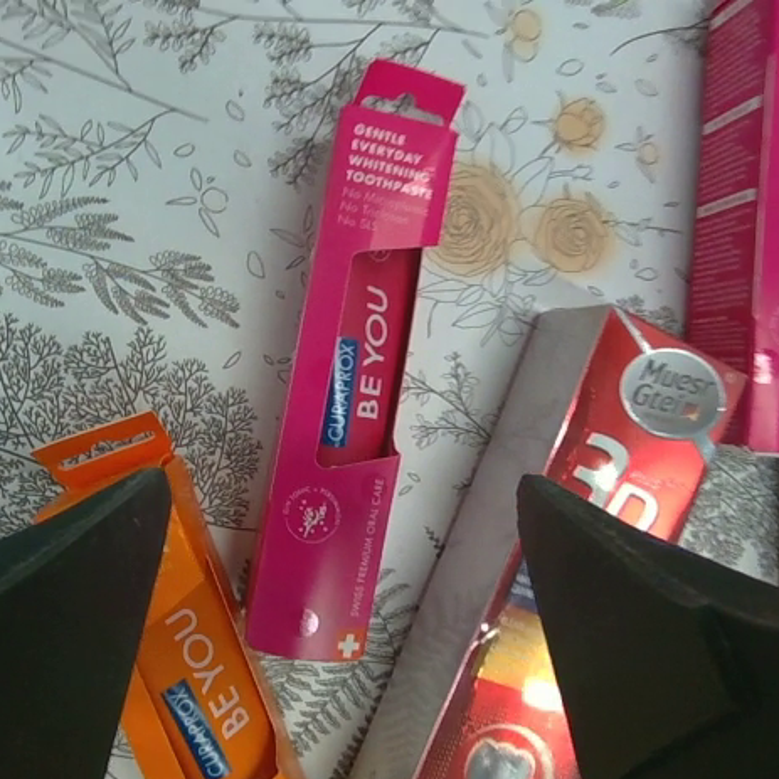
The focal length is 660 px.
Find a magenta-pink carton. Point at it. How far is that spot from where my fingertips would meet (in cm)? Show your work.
Where the fingertips would meet: at (340, 489), depth ≈ 14.9 cm
Magenta-pink carton: at (335, 463), depth ≈ 19.2 cm
Forward = object depth - fingertip depth = 19.2 - 14.9 = 4.3 cm
Right of the fingertips ≈ -0.2 cm
Down from the fingertips ≈ -0.2 cm
Total distance = √(forward² + right² + down²) = √(4.3² + (-0.2)² + (-0.2)²) = 4.3 cm
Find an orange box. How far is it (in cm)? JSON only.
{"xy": [204, 731], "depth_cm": 19.1}
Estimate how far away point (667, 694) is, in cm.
8.1
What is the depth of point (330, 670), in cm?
22.8
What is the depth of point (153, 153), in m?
0.21
